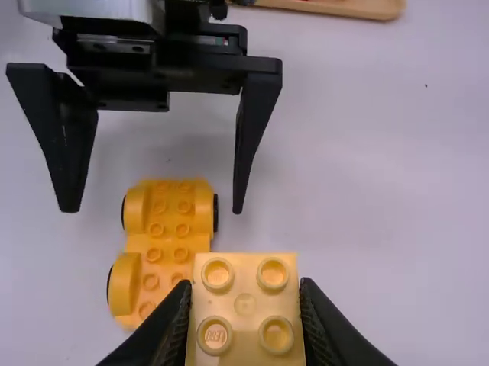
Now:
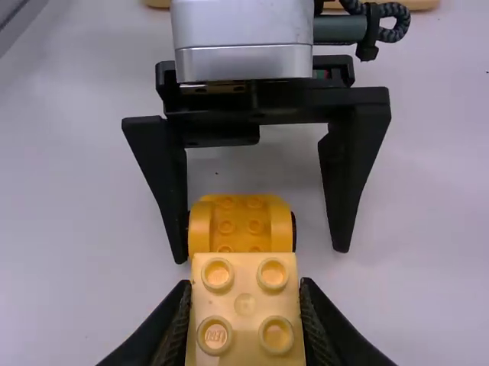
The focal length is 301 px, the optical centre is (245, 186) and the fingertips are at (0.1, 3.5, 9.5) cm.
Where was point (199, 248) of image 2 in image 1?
[134, 226]
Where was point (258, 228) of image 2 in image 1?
[185, 208]
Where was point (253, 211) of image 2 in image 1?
[182, 193]
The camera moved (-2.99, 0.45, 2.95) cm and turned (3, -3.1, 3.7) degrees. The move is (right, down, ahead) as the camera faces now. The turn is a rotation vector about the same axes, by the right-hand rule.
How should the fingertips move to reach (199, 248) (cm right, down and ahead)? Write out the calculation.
Match in image 1: (134, 226)
Lens distortion: small
With the camera's turn undone = (134, 226) rotated by (-3, 3.1, -3.7) degrees = (155, 248)
Disparity in x = 155 - 199 = -44 px
Pixels from centre = 155 - 245 = -90 px
Depth = (focal length × move right - pixels from centre × move ahead) / disparity = (301 × (-2.99) - (-90) × 2.95) / (-44) = (-899.99 - (-265.5)) / (-44) = -634.49 / (-44) = 14.4 cm
Right of the camera = (x - centre x) × depth / focal length = (199 - 245) × 14.4 / 301 = -2.2 cm
Down from the camera = (y - centre y) × depth / focal length = (248 - 186) × 14.4 / 301 = 3.0 cm
Offset = (right, down, depth) - fingertips = (-2.2, 3.0, 14.4) - (0.1, 3.5, 9.5) = (-2.3, -0.5, 4.9) cm
If I closed now, would that point be between the fingertips? no
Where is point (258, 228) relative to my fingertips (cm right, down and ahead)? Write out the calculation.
Match in image 1: (185, 208)
Lens distortion: small
With the camera's turn undone = (185, 208) rotated by (-3, 3.1, -3.7) degrees = (204, 227)
Disparity in x = 204 - 258 = -54 px
Pixels from centre = 204 - 245 = -41 px
Depth = (focal length × move right - pixels from centre × move ahead) / disparity = (301 × (-2.99) - (-41) × 2.95) / (-54) = (-899.99 - (-120.95)) / (-54) = -779.04 / (-54) = 14.4 cm
Right of the camera = (x - centre x) × depth / focal length = (258 - 245) × 14.4 / 301 = 0.6 cm
Down from the camera = (y - centre y) × depth / focal length = (228 - 186) × 14.4 / 301 = 2.0 cm
Offset = (right, down, depth) - fingertips = (0.6, 2.0, 14.4) - (0.1, 3.5, 9.5) = (0.5, -1.5, 4.9) cm
If I closed now, would that point be between the fingertips? no
